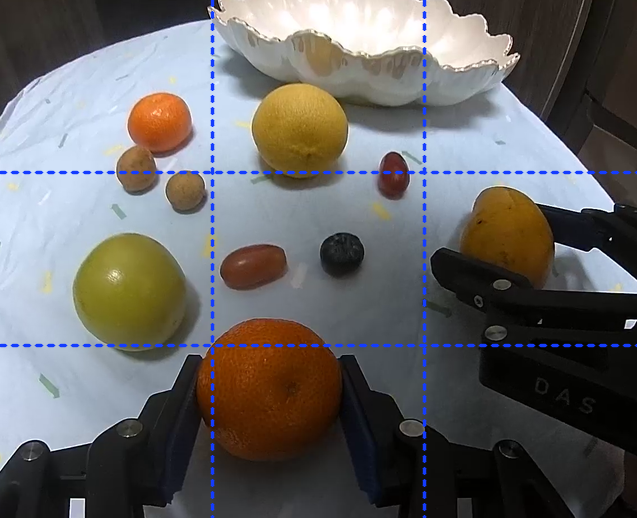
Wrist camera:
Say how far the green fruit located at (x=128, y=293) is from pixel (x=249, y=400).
~59 mm

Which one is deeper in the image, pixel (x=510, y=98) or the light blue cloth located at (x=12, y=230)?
pixel (x=510, y=98)

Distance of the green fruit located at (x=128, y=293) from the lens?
~107 mm

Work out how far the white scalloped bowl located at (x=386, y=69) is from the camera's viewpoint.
~191 mm

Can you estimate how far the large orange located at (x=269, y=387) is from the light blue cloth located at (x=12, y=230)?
~211 mm

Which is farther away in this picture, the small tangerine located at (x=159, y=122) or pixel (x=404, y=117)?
pixel (x=404, y=117)

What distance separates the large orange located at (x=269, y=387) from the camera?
~89 mm

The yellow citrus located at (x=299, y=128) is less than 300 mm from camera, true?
yes

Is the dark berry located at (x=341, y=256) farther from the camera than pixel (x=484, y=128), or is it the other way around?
pixel (x=484, y=128)

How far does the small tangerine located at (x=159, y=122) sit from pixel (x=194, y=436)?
~188 mm

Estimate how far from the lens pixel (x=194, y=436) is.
~86 mm

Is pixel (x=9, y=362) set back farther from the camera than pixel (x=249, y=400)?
yes

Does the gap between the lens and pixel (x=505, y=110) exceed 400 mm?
no

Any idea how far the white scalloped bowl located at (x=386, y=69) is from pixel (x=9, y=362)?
~275 mm

